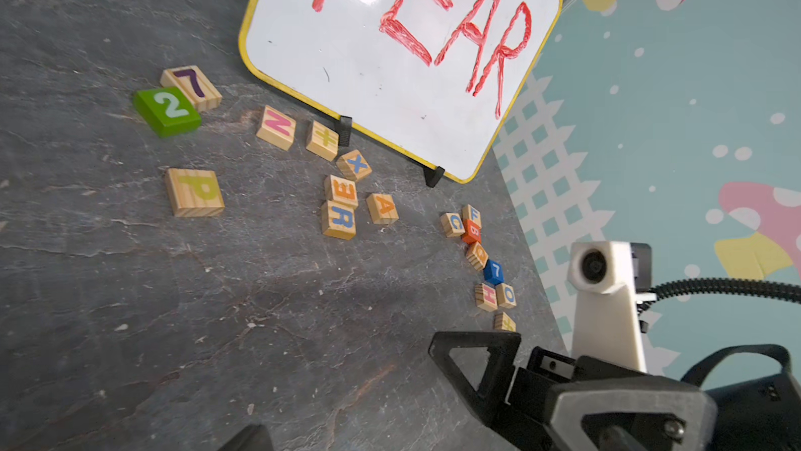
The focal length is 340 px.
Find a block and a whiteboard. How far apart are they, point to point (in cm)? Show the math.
Block: at (190, 185), depth ≈ 24.7 cm
Whiteboard: at (324, 19), depth ≈ 32.3 cm
Offset in the image plane ≈ 18.0 cm
Depth offset = 32.3 - 24.7 = 7.6 cm
Distance = √(offset in the image plane² + depth offset²) = √(18.0² + 7.6²) = 19.5 cm
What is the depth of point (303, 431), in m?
0.25
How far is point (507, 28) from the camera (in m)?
0.44
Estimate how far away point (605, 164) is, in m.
0.63
